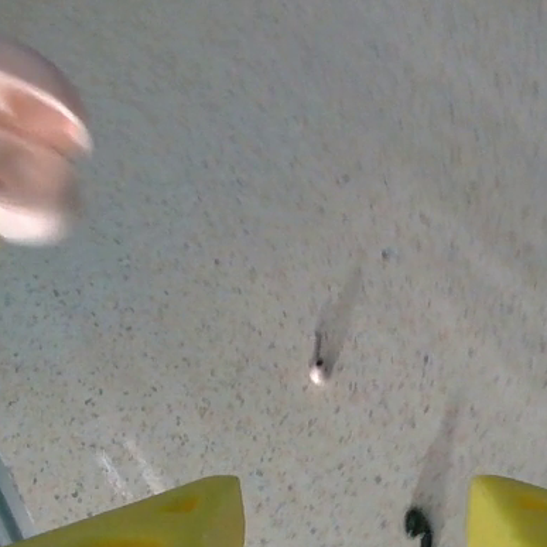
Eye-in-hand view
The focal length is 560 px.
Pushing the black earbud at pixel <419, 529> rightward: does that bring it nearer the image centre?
no
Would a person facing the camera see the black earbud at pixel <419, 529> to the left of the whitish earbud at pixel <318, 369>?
yes
